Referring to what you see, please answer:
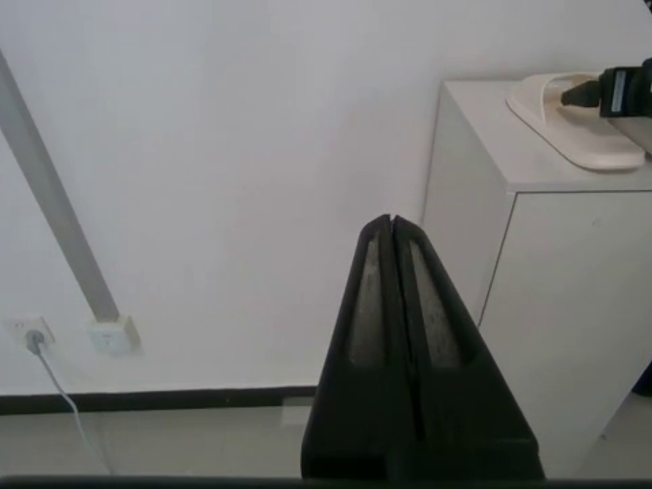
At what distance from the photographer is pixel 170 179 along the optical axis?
576mm

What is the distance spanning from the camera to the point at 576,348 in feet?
1.449

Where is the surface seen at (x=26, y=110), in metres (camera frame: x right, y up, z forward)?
(-0.340, 0.152, 0.520)

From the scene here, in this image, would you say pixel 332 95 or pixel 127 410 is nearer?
pixel 332 95

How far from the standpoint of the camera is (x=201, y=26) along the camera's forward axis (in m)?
0.476

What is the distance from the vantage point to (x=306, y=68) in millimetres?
504

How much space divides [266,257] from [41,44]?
0.358m

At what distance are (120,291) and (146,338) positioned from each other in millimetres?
105

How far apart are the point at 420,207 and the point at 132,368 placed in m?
0.569

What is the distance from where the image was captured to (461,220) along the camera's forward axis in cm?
43.5

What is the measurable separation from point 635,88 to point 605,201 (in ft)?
0.295

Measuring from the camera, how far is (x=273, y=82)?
0.511 m

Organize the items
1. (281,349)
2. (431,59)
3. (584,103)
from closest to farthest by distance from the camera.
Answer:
(584,103) → (431,59) → (281,349)

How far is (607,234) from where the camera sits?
344 mm

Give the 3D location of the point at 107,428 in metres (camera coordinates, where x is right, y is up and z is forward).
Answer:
(-0.402, -0.340, 0.828)

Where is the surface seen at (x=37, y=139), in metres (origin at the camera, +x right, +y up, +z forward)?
(-0.339, 0.124, 0.537)

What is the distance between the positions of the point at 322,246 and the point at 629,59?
0.460 m

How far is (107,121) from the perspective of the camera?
0.531 m

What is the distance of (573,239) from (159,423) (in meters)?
0.786

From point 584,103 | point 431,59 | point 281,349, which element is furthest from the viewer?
point 281,349

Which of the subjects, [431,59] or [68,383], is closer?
[431,59]

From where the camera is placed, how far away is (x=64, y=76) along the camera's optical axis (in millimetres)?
502
